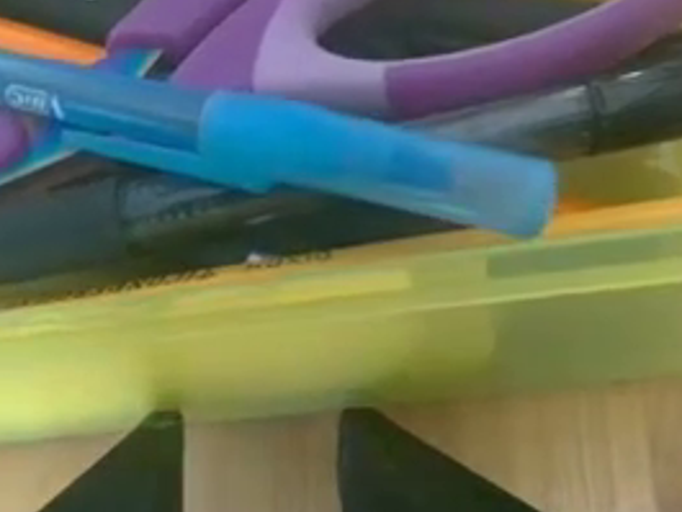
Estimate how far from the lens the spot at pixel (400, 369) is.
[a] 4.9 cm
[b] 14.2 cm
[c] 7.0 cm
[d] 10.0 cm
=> d
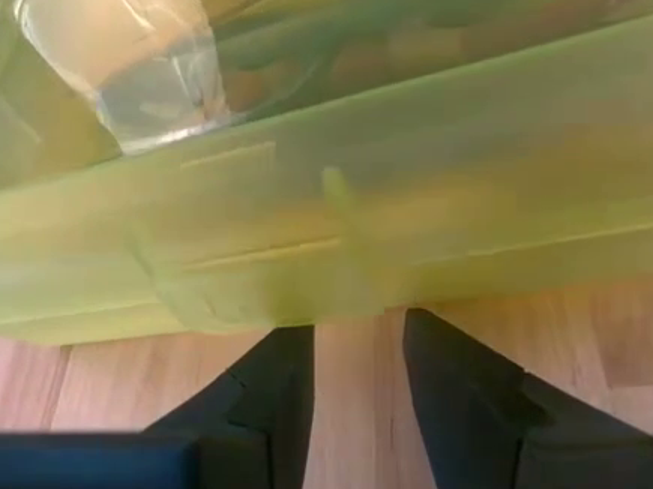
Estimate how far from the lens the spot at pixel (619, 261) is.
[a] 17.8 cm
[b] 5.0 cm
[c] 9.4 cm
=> c
